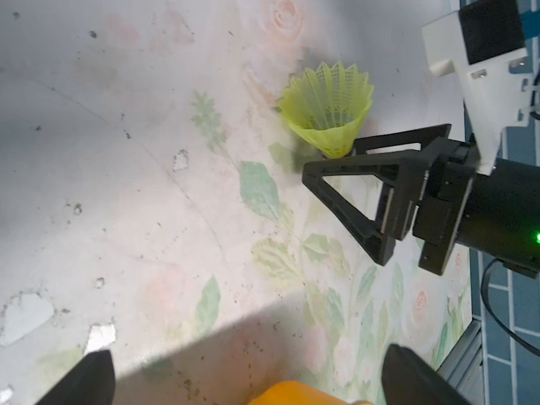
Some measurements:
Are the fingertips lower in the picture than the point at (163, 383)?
No.

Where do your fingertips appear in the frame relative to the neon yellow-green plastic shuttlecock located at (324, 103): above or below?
Below.

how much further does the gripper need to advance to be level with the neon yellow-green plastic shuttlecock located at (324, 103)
~0.18 meters.

